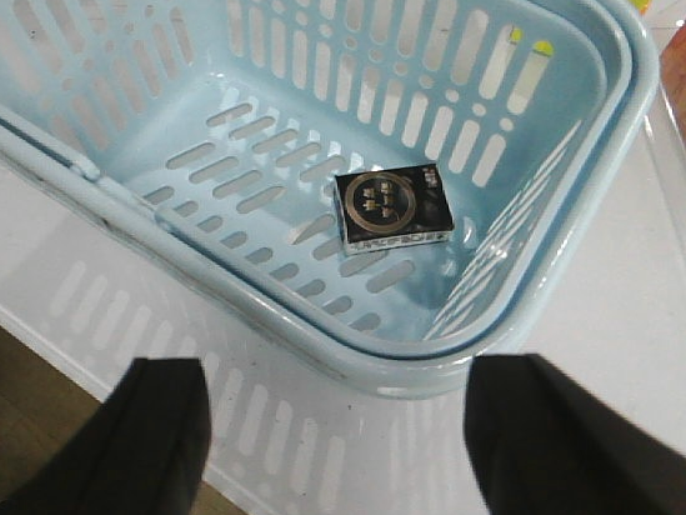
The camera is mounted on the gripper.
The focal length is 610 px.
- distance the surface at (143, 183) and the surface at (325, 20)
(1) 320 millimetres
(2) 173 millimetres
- (2) 173 millimetres
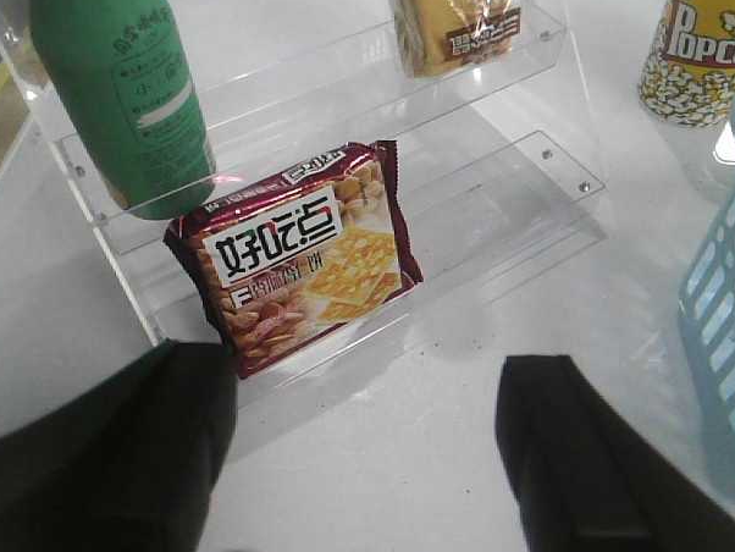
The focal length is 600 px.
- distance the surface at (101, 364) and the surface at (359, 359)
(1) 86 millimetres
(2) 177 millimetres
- (2) 177 millimetres
